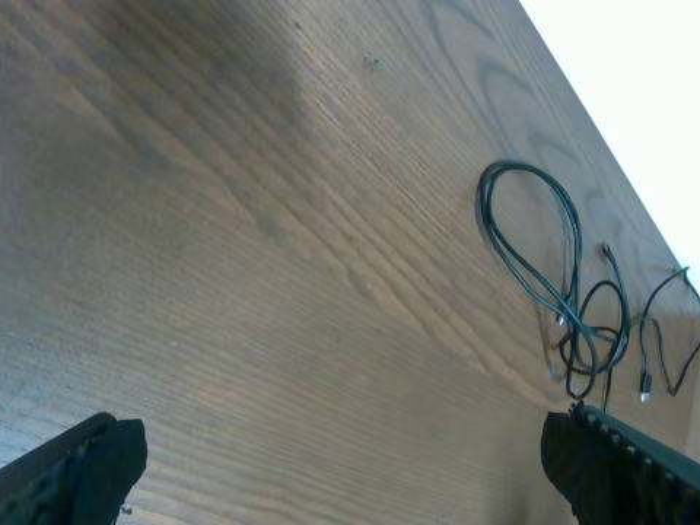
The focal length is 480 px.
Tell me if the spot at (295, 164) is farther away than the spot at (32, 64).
yes
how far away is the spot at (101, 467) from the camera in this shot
approx. 8.1 cm
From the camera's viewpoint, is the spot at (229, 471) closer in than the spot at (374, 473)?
yes
